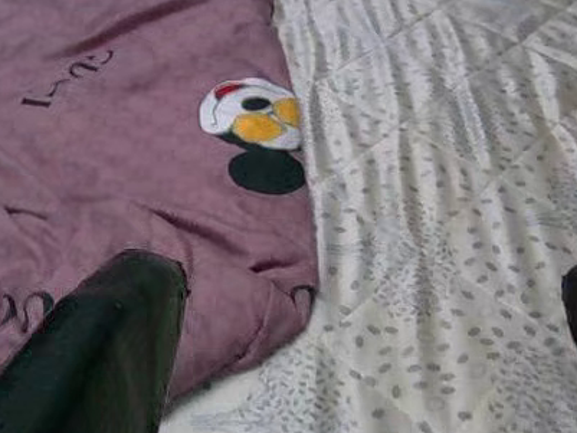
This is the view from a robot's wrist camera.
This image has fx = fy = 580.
(1) How much distance separates the camera from the point at [288, 138]? (Unit: centimeters)
Solution: approximately 45.3 centimetres
(2) Please report the distance between the lens and the point at [49, 253]. (Unit: centimeters)
Solution: approximately 32.8 centimetres
(3) Is the point at [105, 370] less than 20 centimetres away from where the picture was taken?
Solution: yes
(4) If I'm looking through this camera, how far away is the point at [43, 56]? (Unit: centimeters)
Solution: approximately 51.4 centimetres
(5) How far back from the lens is the point at [288, 186]? (Unit: centimeters)
Solution: approximately 41.5 centimetres
(6) depth from camera for the point at [256, 17]
(Unit: centimeters)
Solution: approximately 55.0 centimetres
